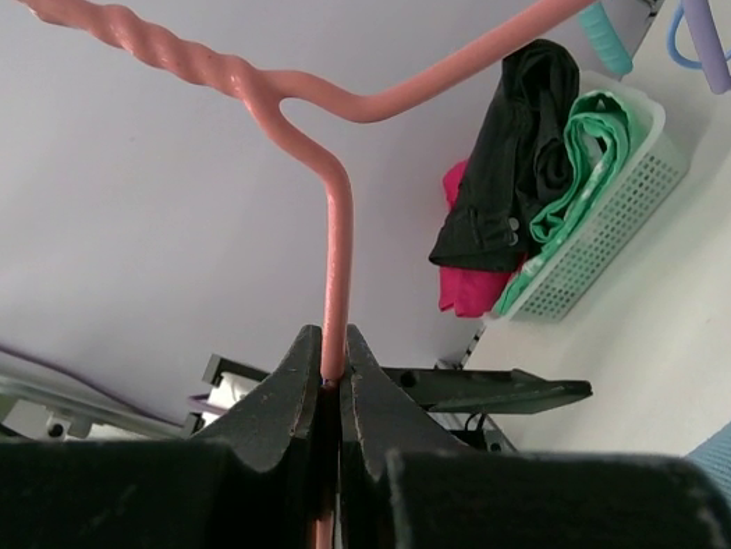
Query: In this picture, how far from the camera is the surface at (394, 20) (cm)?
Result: Approximately 83.1 cm
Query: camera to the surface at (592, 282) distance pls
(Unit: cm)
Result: Approximately 75.6 cm
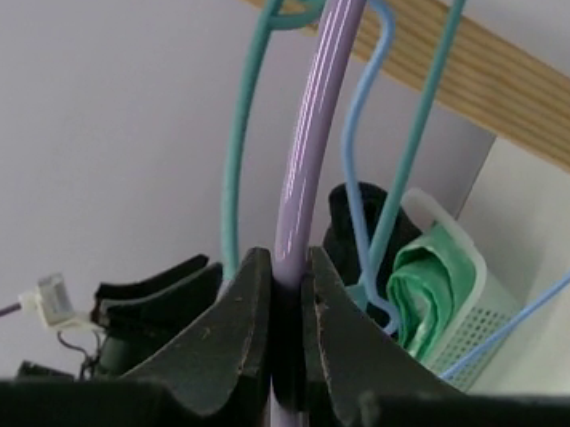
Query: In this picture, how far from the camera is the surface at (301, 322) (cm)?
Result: Approximately 10.0 cm
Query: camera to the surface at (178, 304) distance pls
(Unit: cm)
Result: Approximately 60.6 cm
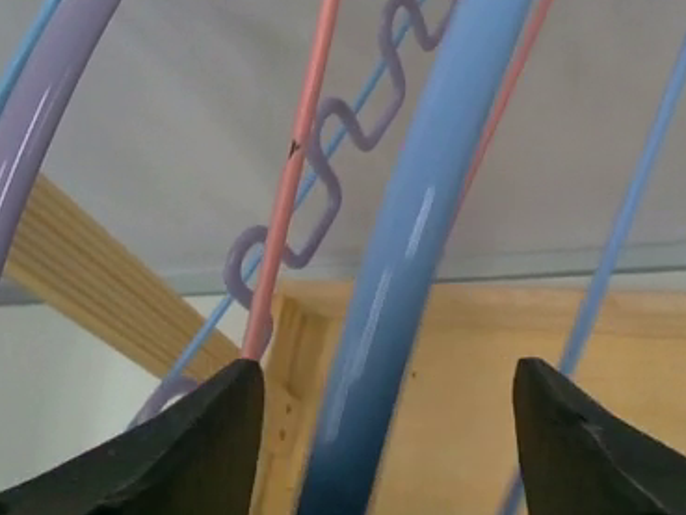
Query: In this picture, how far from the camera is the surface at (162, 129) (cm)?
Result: Approximately 55.0 cm
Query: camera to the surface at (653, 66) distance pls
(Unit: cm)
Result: Approximately 43.9 cm
